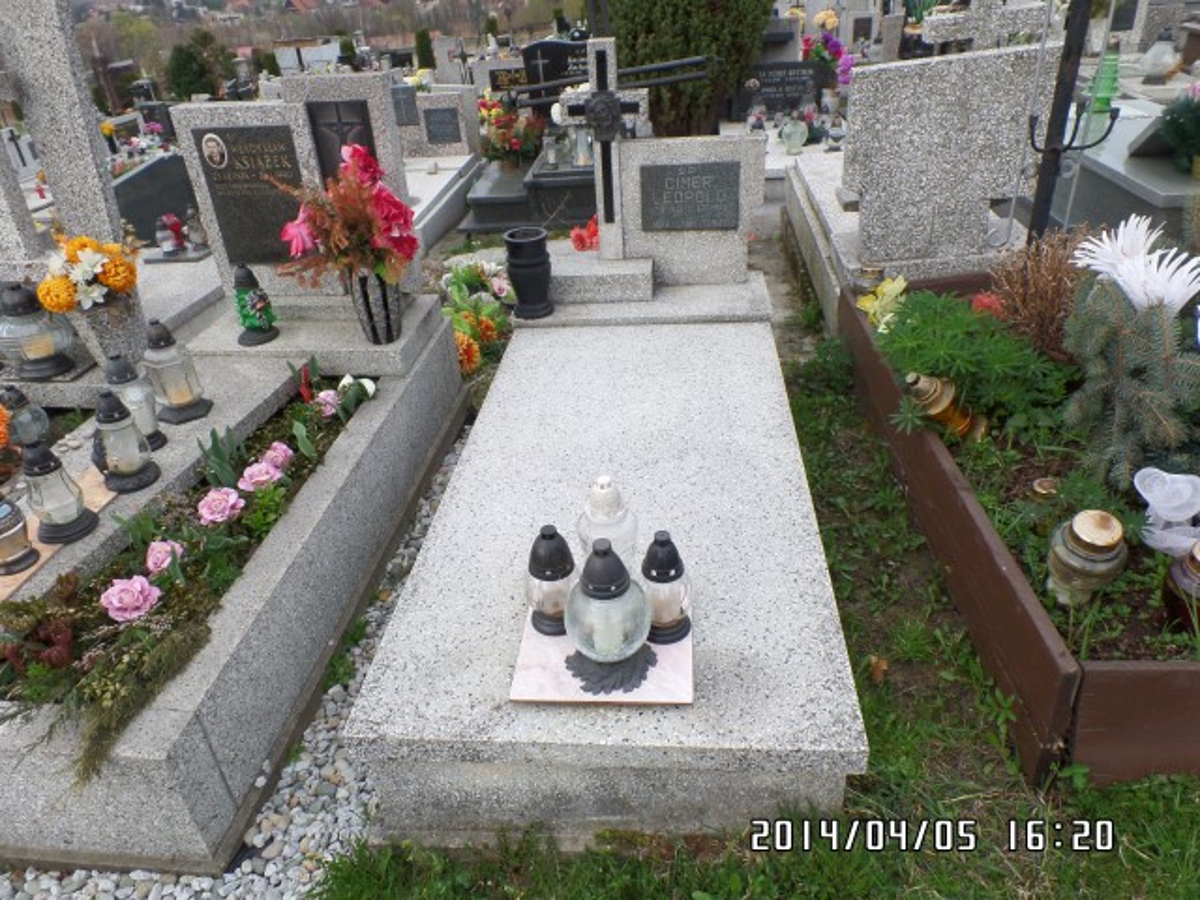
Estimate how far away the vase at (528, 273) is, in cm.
283.6
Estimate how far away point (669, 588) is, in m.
1.47
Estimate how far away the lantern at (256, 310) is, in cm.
258.0
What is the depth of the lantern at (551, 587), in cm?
156.1
